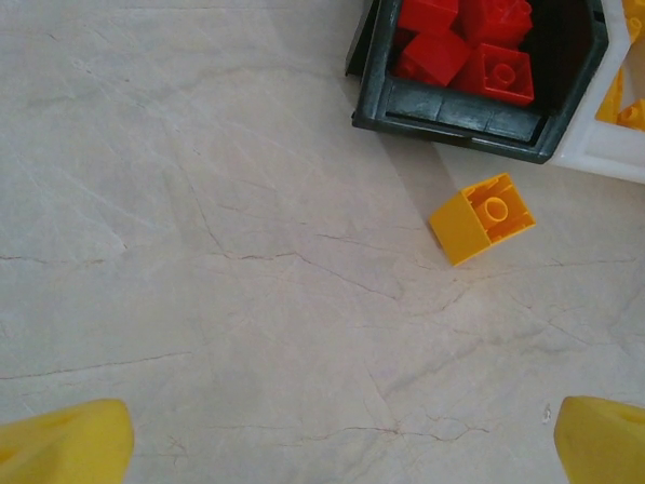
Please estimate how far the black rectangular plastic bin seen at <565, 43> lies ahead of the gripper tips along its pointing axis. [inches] 7.5
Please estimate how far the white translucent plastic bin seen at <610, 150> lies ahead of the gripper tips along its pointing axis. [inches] 7.2
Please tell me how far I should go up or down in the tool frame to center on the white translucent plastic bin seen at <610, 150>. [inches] up: 0.9
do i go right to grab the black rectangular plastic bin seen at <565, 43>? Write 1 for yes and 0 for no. 1
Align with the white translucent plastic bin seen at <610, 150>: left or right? right
